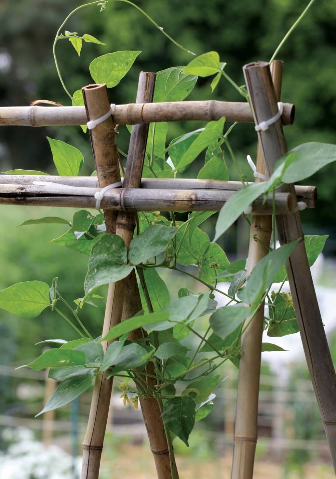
Measured from the camera, the green leaf at [135, 324] is 68.4 cm away.
Of the green stem at [69, 322] and the white cable tie at [271, 120], the shallower in depth is the white cable tie.
From the lens, the point at [47, 198] is about 81.2 cm away.
The point at [251, 344] is at a depth of 76.5 cm.
The point at [295, 231] is at a depth of 76.5 cm.
Along the camera's viewing axis, the point at [166, 88] is 86.6 cm out.
The distance from the green stem at [69, 322] to the white cable tie at [271, 120] is 34.6 cm.
